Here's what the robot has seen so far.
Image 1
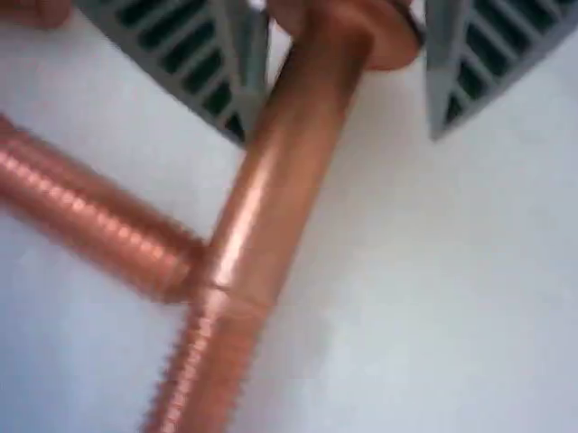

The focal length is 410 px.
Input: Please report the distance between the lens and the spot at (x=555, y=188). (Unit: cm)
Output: 12.1cm
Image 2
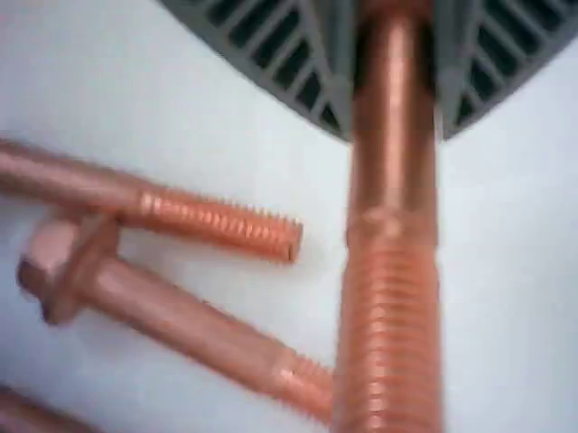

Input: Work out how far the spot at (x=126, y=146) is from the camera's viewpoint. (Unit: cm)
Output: 16.4cm
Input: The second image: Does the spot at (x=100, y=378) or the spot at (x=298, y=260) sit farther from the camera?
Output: The spot at (x=100, y=378)
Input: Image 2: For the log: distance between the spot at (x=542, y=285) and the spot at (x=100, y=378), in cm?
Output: 22.3cm
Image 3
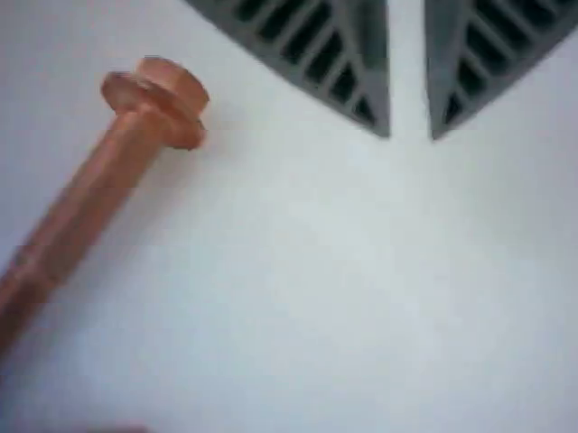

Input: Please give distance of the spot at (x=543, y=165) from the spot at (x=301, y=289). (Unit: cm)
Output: 11.1cm
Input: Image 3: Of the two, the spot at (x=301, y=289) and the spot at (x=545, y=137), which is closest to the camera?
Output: The spot at (x=545, y=137)
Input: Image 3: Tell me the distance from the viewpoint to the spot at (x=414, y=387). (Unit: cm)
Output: 20.7cm
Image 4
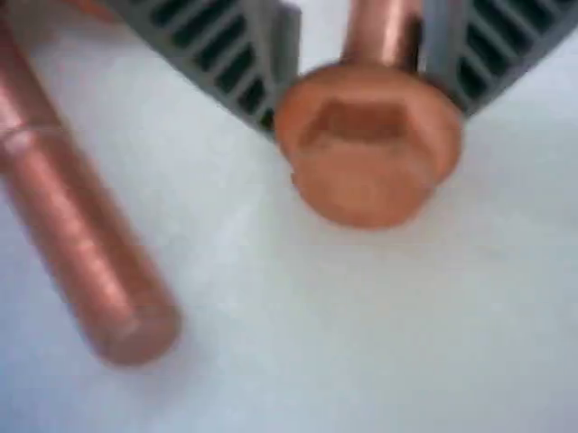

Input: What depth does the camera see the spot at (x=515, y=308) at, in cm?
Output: 12.5cm
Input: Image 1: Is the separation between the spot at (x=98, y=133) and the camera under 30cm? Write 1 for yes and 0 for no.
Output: 1
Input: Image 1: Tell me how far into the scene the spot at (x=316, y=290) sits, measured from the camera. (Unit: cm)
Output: 13.7cm
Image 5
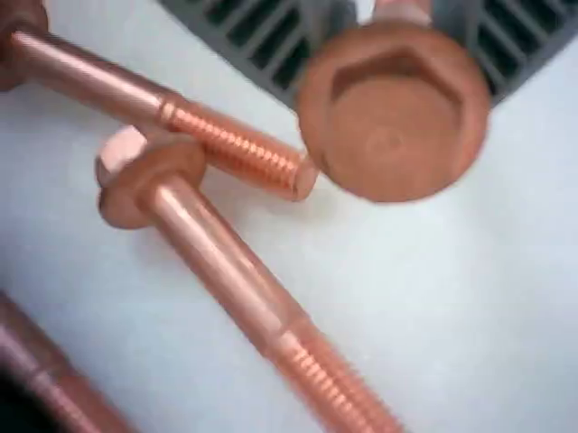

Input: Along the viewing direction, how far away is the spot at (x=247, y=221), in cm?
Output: 16.6cm
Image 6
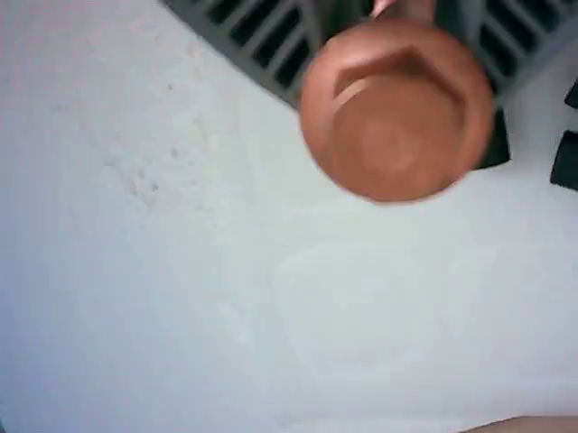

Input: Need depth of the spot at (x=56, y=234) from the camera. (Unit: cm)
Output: 25.7cm
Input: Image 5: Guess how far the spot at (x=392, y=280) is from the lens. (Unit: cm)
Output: 18.2cm
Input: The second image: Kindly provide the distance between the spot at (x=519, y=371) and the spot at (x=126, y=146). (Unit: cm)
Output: 21.8cm
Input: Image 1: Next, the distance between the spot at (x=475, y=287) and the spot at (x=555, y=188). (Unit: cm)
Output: 3.8cm
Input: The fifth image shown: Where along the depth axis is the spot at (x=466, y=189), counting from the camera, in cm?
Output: 15.4cm
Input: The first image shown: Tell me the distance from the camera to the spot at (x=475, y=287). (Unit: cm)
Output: 13.2cm
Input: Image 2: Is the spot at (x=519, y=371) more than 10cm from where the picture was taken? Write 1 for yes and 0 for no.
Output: 1
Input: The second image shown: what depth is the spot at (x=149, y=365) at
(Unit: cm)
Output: 21.3cm
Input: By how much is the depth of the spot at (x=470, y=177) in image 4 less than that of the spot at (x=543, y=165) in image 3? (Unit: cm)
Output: 5.6cm
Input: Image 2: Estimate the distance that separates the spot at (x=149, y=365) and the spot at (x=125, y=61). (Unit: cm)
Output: 14.9cm
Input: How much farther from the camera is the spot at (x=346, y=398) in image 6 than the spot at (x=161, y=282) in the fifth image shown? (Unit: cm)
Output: 9.2cm
